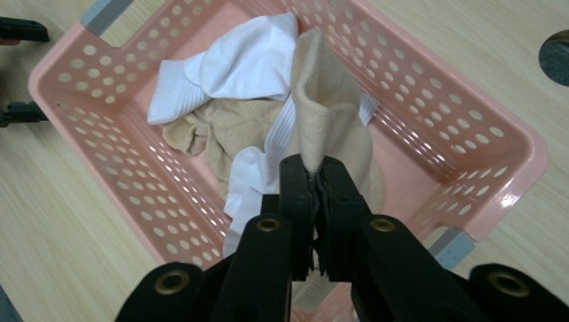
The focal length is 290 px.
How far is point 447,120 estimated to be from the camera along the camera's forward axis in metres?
0.201

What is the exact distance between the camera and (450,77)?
0.169 m

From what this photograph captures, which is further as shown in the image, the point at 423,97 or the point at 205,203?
the point at 205,203

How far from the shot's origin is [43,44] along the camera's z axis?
1.094ft

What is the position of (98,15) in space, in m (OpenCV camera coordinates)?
(-0.142, -0.112, 0.222)

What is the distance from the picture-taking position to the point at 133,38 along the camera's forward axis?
0.254m

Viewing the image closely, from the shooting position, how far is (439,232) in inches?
6.97

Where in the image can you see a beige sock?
(329,114)

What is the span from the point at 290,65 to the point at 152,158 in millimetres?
158

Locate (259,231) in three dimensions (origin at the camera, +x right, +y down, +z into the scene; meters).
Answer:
(-0.006, 0.017, 0.070)

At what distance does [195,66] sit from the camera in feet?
0.867

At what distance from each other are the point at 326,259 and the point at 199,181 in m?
0.210

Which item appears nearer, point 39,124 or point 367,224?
point 367,224

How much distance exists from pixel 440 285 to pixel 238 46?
0.814 feet

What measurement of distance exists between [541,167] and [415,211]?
0.095 metres

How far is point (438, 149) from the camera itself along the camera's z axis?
0.236 metres

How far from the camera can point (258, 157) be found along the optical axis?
0.747ft

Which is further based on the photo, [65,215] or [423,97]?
[65,215]
